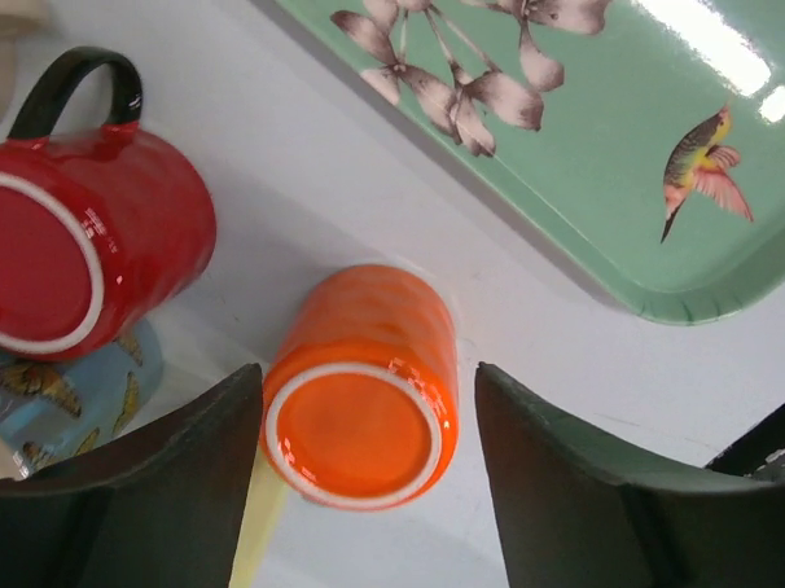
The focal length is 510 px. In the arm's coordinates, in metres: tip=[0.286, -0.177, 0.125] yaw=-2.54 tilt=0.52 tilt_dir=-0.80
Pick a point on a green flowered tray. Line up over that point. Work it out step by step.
Green flowered tray: pixel (622, 119)
Going straight down, the gripper lands at: (387, 292)
Gap right in the picture ~ 0.100 m
Gap up in the picture ~ 0.070 m
Picture right, in the arm's axes = (cos(yaw), sin(yaw)) = (cos(-2.54), sin(-2.54)) = (-0.824, -0.566)
Picture up, in the arm's axes = (-sin(yaw), cos(yaw)) = (0.566, -0.824)
Move = gap right * picture right + gap up * picture up = 0.100 * (-0.824, -0.566) + 0.070 * (0.566, -0.824) = (-0.043, -0.114) m
Goal = tip + move = (0.286, -0.177) + (-0.043, -0.114) = (0.243, -0.291) m
Length of the move = sqrt((-0.043)**2 + (-0.114)**2) = 0.122 m
Already lined up (within 0.02 m)? 0.122 >= 0.02, so no
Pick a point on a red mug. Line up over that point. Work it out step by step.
Red mug: pixel (87, 227)
Going straight down, the gripper lands at: (387, 292)
Gap right in the picture ~ -0.102 m
Gap up in the picture ~ 0.036 m
Picture right, in the arm's axes = (cos(yaw), sin(yaw)) = (cos(-2.54), sin(-2.54)) = (-0.824, -0.566)
Picture up, in the arm's axes = (-sin(yaw), cos(yaw)) = (0.566, -0.824)
Move = gap right * picture right + gap up * picture up = -0.102 * (-0.824, -0.566) + 0.036 * (0.566, -0.824) = (0.104, 0.028) m
Goal = tip + move = (0.286, -0.177) + (0.104, 0.028) = (0.390, -0.149) m
Length of the move = sqrt(0.104**2 + 0.028**2) = 0.108 m
Already lined up (within 0.02 m)? 0.108 >= 0.02, so no
